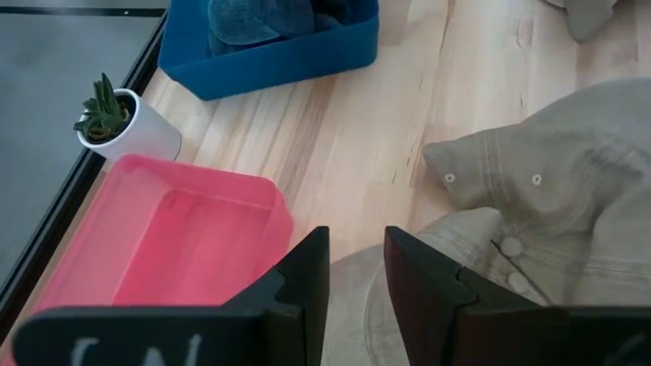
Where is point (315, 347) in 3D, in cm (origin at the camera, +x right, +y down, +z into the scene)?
(-0.3, 3.6, 7.4)

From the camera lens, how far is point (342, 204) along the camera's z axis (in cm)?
32.8

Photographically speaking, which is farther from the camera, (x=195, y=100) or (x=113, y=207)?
(x=195, y=100)

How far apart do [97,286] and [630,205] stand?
455mm

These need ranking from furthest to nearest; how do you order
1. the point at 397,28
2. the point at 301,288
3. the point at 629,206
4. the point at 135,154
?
the point at 397,28, the point at 135,154, the point at 629,206, the point at 301,288

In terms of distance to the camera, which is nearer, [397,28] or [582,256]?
[582,256]

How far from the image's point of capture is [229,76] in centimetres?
38.4

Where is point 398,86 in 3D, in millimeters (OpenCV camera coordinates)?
(79, -112, 372)

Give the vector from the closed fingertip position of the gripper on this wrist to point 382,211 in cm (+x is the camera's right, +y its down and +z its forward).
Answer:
(4.2, 0.6, 20.7)

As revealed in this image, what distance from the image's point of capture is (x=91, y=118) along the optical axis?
0.33 metres

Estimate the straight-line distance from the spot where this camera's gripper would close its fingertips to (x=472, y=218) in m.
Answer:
0.17

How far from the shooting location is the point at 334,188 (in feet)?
1.11

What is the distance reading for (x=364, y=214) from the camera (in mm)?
320

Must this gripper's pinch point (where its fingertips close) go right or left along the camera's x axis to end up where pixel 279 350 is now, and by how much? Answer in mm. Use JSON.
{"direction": "left", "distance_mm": 17}

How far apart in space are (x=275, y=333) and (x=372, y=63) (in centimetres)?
39.4

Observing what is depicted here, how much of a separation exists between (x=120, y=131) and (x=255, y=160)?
0.14 meters

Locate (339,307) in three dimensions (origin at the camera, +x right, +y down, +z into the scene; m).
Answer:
(0.010, 0.107, 0.289)

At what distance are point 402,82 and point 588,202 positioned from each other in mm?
216

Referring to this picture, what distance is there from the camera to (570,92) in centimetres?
32.5

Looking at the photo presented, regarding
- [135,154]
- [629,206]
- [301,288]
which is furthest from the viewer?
[135,154]

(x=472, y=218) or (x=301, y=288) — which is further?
(x=472, y=218)

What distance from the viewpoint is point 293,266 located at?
0.246 feet

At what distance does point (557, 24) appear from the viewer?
36.0 cm

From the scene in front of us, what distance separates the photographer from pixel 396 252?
0.09m

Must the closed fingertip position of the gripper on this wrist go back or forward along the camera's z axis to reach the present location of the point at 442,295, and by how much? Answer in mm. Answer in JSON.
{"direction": "back", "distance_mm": 47}

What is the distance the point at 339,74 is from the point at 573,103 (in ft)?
0.78

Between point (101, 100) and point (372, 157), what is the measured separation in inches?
11.38
